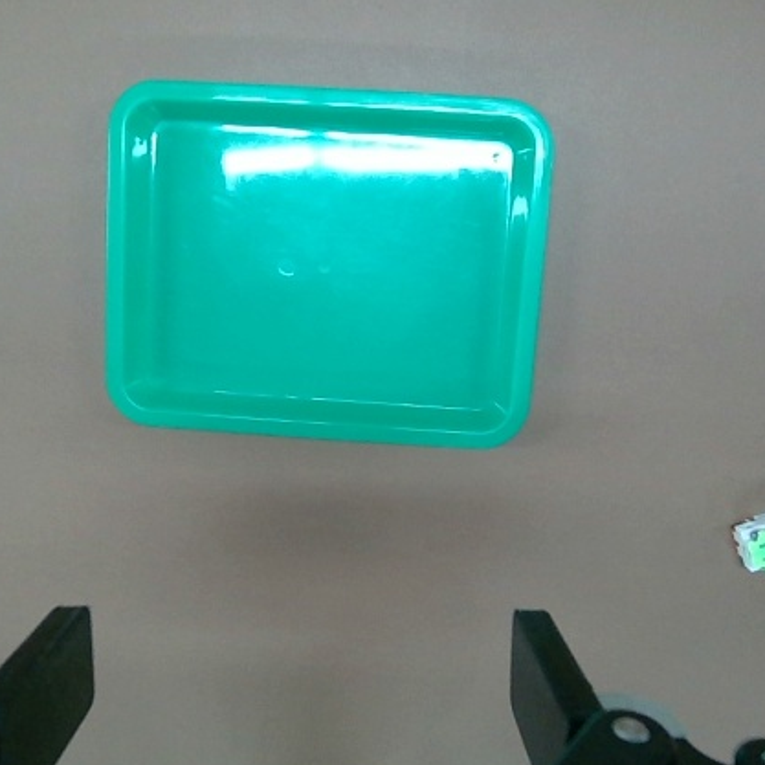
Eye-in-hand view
Question: Give your best guess for how wide the tray at (325,252) is. No need to be exact.
Answer: 329 mm.

